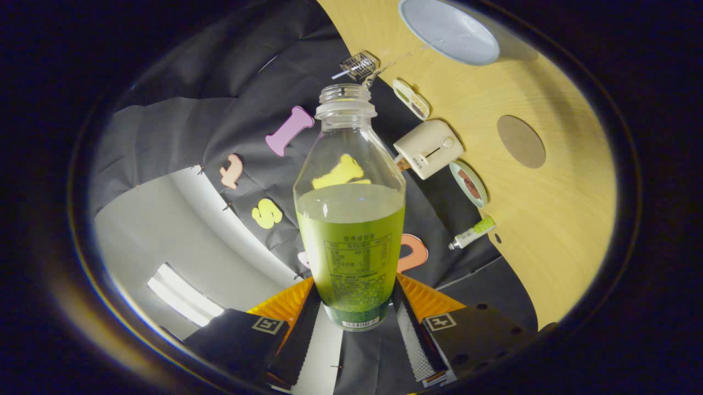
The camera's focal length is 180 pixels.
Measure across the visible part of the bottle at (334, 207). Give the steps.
Physical size ≈ 5.5 cm
Edge pixels: (295, 207), (404, 207)
Size in the image = 404 − 295 = 109 px
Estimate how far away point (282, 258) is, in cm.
114.4
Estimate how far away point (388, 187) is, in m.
0.083
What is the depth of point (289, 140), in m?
0.783
